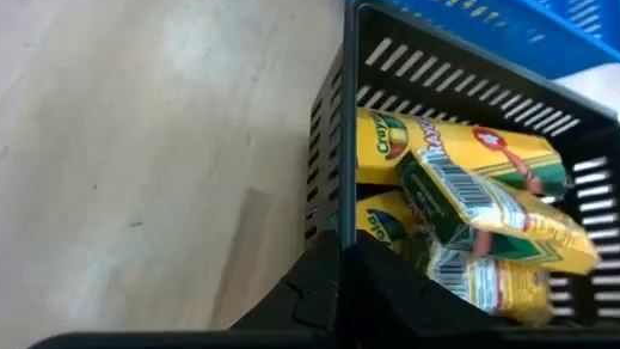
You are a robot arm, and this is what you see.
1. distance from camera to point [295, 320]?
61 mm.
2. how far is it point [25, 313] to point [265, 326]
102 mm.
3. Depth reading at point [25, 313]?
119 mm.
4. Give me the depth of point [54, 123].
139 mm.
5. From the camera's viewpoint, is point [454, 262] closer in than point [265, 326]? (yes/no)
No.
6. Find the distance between point [369, 86] and the camera.
159 mm.
7. Measure the straight-line distance from point [295, 320] to point [54, 123].
125 mm.
8. How far from the camera would you say point [529, 300] is?
145 mm.
